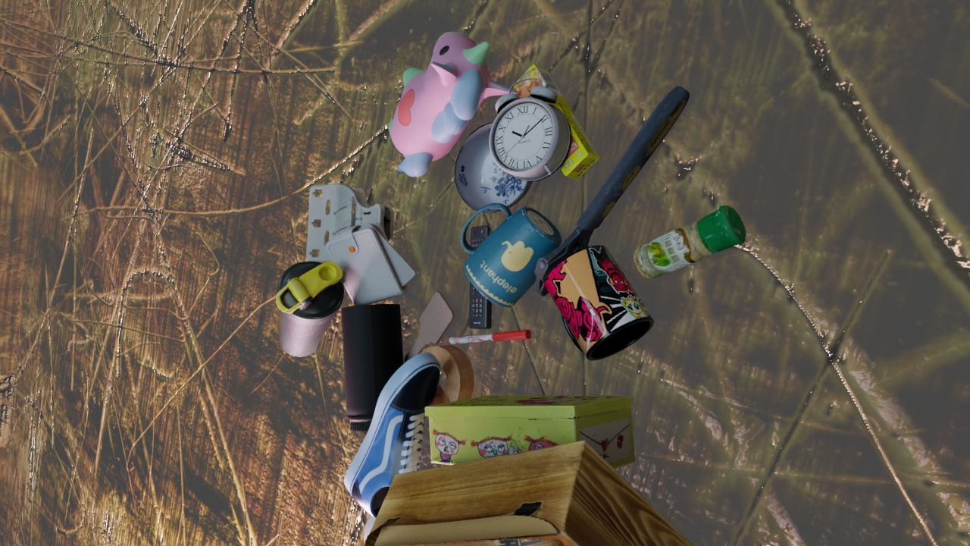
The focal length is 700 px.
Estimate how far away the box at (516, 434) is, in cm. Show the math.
Edges: (429, 429), (633, 432)
Physical size across the line of sight ≈ 23.5 cm
Size in pixels = √((633 - 429)² + (432 - 429)²) = 204 px
Distance from the camera = focal length × physical size / size in pixels = 700 × 23.5 / 204 = 80.6 cm
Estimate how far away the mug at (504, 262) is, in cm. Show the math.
Edges: (533, 208), (478, 291)
Physical size across the line of sight ≈ 12.1 cm
Size in pixels = √((533 - 478)² + (291 - 208)²) = 100 px
Distance from the camera = focal length × physical size / size in pixels = 700 × 12.1 / 100 = 84.7 cm
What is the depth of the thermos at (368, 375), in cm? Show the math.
Edges: (359, 304), (365, 431)
Physical size across the line of sight ≈ 18.5 cm
Size in pixels = √((365 - 359)² + (431 - 304)²) = 127 px
Distance from the camera = focal length × physical size / size in pixels = 700 × 18.5 / 127 = 102.0 cm
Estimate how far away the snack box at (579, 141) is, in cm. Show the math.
Edges: (525, 71), (585, 172)
Physical size across the line of sight ≈ 14.2 cm
Size in pixels = √((585 - 525)² + (172 - 71)²) = 117 px
Distance from the camera = focal length × physical size / size in pixels = 700 × 14.2 / 117 = 85.0 cm
